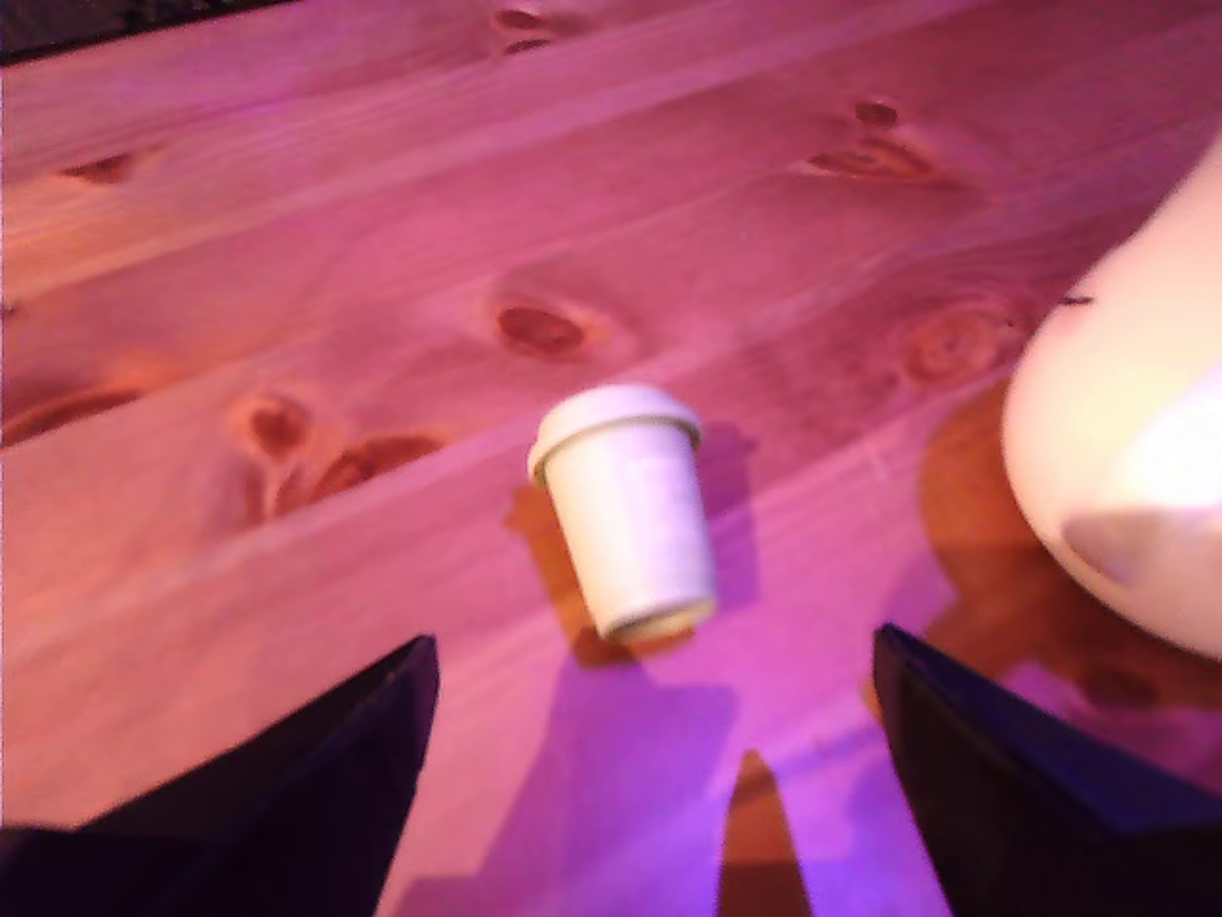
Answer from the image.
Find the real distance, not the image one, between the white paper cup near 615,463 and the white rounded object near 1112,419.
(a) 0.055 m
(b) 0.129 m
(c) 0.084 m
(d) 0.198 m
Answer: (c) 0.084 m
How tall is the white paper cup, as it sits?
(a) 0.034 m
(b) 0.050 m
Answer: (a) 0.034 m
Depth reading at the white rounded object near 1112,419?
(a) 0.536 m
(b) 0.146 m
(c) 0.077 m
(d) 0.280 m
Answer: (b) 0.146 m
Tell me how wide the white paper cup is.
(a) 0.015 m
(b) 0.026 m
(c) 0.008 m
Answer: (b) 0.026 m
